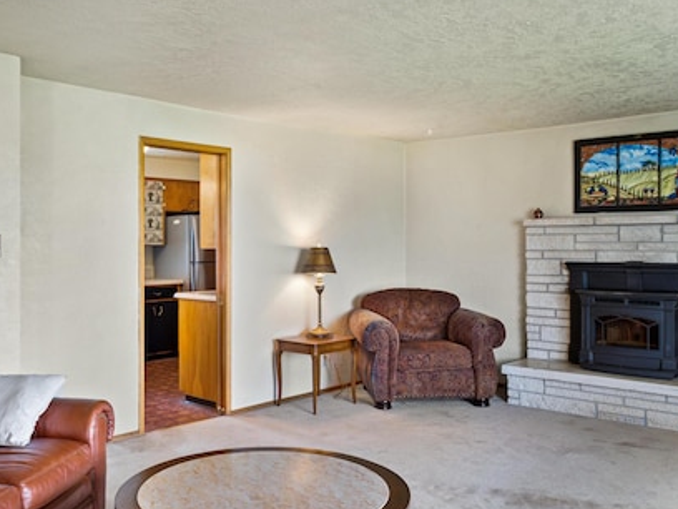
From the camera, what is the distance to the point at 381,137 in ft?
21.0

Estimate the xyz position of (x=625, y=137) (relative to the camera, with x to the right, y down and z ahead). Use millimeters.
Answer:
(2364, -970, 5504)

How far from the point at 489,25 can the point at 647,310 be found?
3029 mm

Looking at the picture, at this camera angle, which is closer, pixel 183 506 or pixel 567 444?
pixel 183 506

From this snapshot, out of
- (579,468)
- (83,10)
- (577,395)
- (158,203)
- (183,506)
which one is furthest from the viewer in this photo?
(158,203)

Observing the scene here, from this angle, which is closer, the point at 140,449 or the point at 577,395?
the point at 140,449

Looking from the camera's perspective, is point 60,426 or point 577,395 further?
point 577,395

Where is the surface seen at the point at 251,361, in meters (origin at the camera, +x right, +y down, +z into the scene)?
(-0.73, 0.89, 5.30)

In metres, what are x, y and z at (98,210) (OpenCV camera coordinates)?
(-1.63, -0.30, 4.29)

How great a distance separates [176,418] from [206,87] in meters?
2.54

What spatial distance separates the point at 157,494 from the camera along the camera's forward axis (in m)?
2.32

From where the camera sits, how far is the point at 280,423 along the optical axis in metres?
4.87

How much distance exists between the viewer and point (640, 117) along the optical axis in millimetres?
5432

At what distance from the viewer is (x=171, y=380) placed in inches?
257

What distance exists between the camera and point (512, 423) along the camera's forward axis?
4926 mm

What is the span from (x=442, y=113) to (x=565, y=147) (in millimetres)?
1324

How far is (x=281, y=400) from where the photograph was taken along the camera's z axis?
551cm

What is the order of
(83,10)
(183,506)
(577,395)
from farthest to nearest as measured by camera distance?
1. (577,395)
2. (83,10)
3. (183,506)

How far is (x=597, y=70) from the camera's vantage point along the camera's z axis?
4038 mm

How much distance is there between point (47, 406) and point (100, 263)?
1584 mm

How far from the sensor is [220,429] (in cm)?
467

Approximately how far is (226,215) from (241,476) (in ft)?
9.46

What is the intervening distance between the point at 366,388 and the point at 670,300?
249 cm
